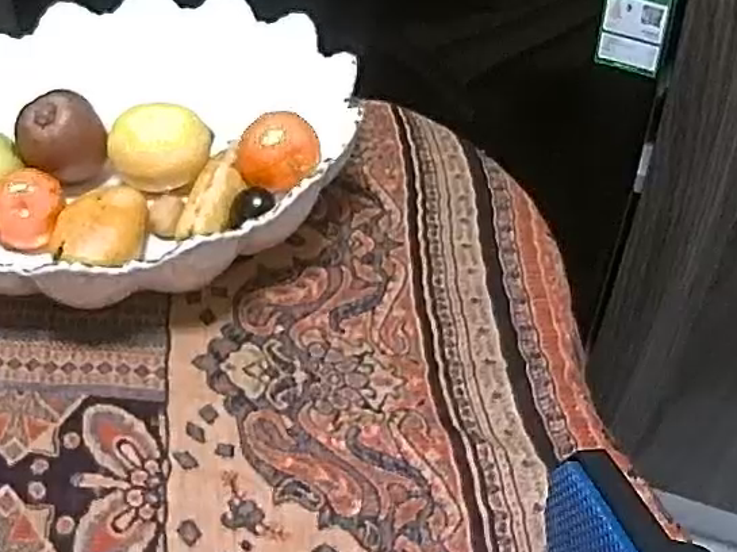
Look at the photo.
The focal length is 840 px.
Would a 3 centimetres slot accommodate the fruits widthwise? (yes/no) No
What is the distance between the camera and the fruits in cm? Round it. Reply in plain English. From the viewpoint of this photo, the fruits is 48 centimetres away.
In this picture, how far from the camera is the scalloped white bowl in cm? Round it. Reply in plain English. Looking through the camera, the scalloped white bowl is about 57 centimetres away.
